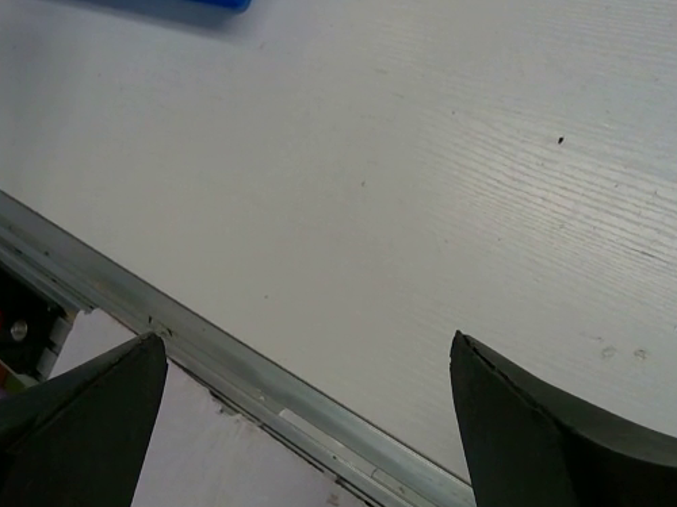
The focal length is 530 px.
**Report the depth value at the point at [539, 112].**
0.32 m.

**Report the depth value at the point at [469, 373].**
0.13 m.

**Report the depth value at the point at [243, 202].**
0.39 m.

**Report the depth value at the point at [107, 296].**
0.43 m.

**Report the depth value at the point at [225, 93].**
0.41 m.

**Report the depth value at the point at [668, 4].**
0.30 m.

